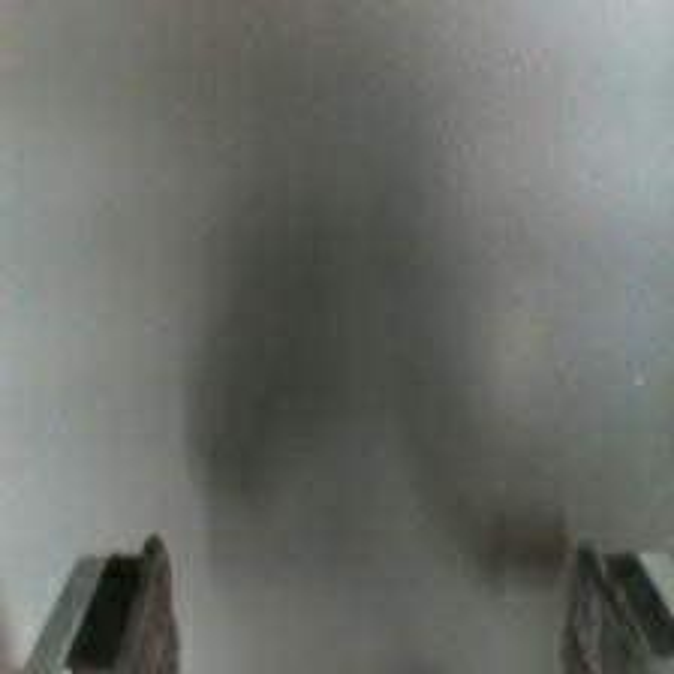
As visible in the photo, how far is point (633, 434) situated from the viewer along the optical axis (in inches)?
3.58

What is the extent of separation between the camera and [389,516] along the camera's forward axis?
0.095 meters

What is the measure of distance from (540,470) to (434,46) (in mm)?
50

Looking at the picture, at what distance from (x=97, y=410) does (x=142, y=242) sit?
0.022m

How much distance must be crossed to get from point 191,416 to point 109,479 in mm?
19

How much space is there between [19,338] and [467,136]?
88 mm

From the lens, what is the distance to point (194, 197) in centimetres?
8.8

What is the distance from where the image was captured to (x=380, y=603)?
3.83 inches

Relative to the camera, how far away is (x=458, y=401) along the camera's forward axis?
0.300ft

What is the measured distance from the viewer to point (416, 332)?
0.090 metres

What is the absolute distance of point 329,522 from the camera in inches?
3.76

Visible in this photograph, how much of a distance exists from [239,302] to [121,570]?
0.032 meters

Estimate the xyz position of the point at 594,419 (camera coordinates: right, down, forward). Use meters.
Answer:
(0.048, 0.009, 0.091)

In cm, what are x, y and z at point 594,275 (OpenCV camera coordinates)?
(4.6, -0.6, 8.7)

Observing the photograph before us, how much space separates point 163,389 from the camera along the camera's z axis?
0.093 m

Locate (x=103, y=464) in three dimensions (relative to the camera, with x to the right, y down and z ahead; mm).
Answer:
(-48, 15, 96)

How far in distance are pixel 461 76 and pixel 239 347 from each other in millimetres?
50

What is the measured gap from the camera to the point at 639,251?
0.283ft
